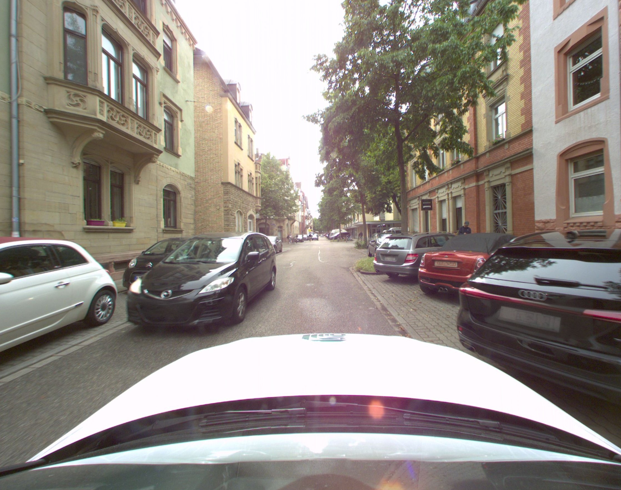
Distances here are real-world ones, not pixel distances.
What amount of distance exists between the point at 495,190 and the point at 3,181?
16588 mm

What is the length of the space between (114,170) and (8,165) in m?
3.18

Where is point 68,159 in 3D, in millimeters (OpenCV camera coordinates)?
(-6504, -2288, 7372)

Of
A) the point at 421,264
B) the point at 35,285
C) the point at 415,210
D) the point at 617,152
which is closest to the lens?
the point at 35,285

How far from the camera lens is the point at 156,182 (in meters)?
11.3

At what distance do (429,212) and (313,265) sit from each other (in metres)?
12.6

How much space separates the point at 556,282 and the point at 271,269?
234 inches

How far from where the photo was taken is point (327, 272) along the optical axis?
1054 cm

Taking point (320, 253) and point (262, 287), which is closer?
point (262, 287)

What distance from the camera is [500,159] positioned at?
37.7 ft

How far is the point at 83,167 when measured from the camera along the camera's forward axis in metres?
7.85

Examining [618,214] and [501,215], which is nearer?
[618,214]

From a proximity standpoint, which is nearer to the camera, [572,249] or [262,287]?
[572,249]

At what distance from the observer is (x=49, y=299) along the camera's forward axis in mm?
3753

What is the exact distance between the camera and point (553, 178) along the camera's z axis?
886 centimetres

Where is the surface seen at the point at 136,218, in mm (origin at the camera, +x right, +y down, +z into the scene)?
(-6345, -962, 10044)

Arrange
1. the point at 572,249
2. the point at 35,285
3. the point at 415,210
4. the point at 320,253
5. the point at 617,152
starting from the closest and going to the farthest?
the point at 572,249 → the point at 35,285 → the point at 617,152 → the point at 320,253 → the point at 415,210

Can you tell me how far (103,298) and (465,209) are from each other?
15.6 m

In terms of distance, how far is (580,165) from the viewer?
8.49 metres

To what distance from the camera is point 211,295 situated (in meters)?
4.43

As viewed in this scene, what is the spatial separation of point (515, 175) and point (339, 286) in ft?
29.9

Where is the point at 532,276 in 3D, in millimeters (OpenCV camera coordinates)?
(1918, 271, 2266)

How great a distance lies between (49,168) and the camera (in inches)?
271
